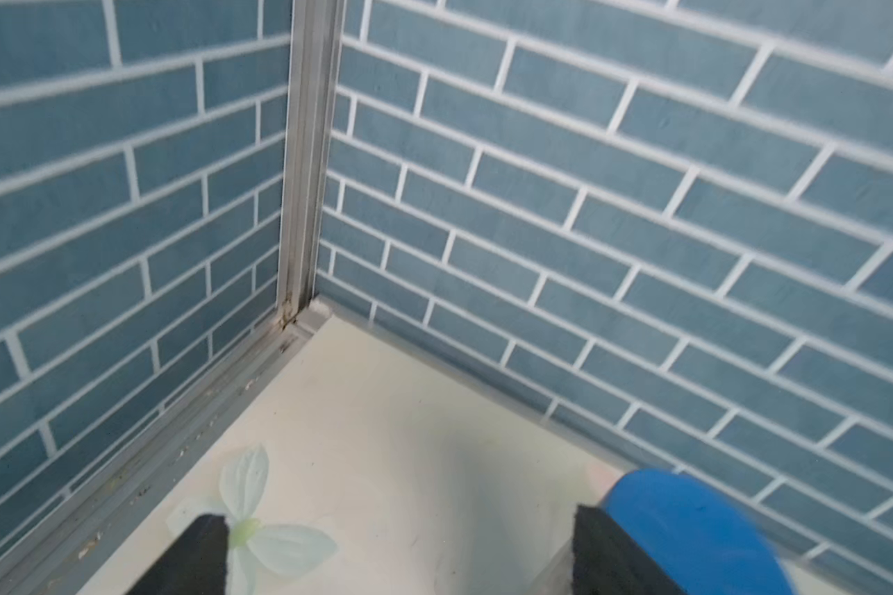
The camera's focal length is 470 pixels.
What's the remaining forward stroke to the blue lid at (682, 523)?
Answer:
0.051 m forward.
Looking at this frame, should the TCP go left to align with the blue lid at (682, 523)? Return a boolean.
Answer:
False
